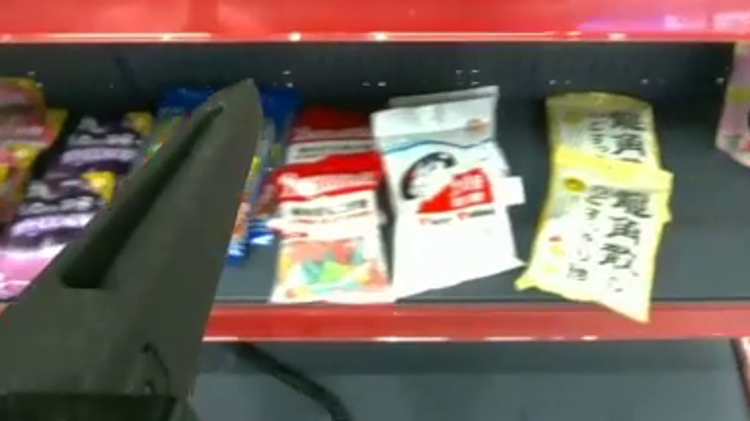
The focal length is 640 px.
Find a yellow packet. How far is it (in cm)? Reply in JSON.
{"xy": [604, 211], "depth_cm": 71.4}
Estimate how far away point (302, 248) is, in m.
0.693
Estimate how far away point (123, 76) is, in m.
0.832
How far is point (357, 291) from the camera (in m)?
0.670
